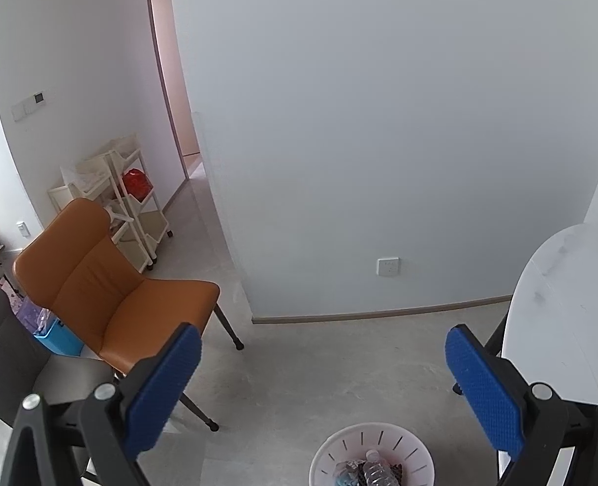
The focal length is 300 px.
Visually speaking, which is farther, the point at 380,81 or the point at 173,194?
the point at 173,194

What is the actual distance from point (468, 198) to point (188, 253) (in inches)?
68.32

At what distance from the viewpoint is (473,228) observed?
1.061 meters

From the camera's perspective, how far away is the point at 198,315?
3.173ft

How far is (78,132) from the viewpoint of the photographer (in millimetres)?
1383

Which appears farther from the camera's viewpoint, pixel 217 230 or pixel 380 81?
pixel 217 230

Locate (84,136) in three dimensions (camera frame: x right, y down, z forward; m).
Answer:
(-1.330, -0.647, 1.433)

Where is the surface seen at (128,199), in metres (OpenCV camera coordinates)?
(-1.060, -0.268, 1.657)

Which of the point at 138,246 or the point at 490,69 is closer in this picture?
the point at 490,69

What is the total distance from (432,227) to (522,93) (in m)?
0.617

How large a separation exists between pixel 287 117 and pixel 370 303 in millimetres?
900

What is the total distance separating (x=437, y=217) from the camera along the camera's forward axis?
1.046m

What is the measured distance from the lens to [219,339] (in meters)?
1.415

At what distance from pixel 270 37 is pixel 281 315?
3.886 ft

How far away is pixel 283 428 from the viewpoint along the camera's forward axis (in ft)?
3.391

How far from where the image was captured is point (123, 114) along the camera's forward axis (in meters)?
1.823

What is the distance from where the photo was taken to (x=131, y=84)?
1866mm
